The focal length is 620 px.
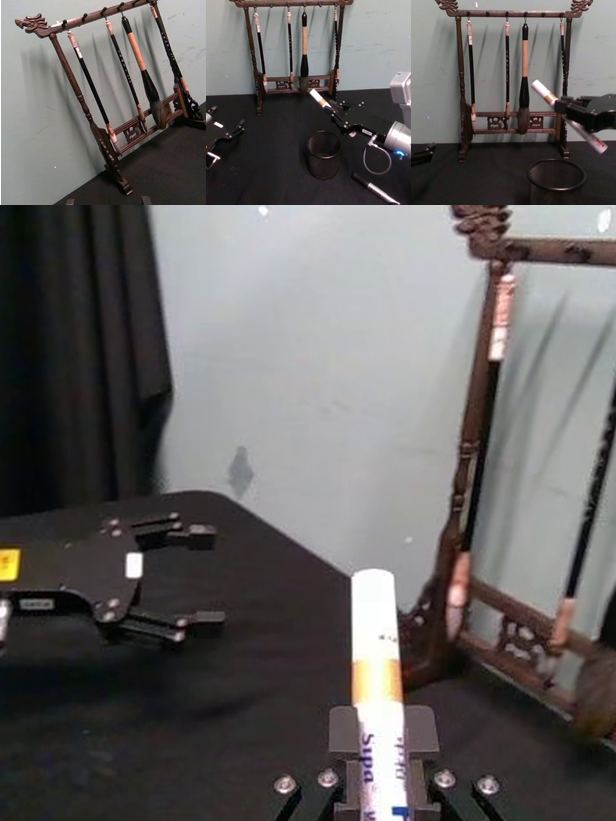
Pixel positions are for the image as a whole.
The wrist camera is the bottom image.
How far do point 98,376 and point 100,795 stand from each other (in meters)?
0.71

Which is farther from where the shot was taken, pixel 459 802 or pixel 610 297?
pixel 610 297

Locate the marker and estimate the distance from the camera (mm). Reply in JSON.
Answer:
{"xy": [376, 659], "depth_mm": 163}

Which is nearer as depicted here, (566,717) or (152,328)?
(566,717)

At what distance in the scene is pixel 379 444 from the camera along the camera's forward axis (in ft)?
2.02

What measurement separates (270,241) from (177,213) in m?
0.25

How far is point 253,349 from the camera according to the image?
2.569 feet

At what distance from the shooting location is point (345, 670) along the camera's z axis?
525 mm

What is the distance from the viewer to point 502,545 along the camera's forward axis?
50.2 centimetres

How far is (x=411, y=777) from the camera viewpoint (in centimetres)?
14.0

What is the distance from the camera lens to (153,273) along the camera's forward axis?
37.82 inches

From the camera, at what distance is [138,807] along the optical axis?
1.268 feet

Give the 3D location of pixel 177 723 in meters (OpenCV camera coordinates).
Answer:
(-0.095, 0.155, 0.457)

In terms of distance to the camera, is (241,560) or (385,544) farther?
(241,560)

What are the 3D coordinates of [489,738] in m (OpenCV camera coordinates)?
(0.135, 0.168, 0.449)

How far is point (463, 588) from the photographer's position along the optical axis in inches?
17.56

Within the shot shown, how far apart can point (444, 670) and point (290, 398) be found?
372mm

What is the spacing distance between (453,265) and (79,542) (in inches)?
14.10
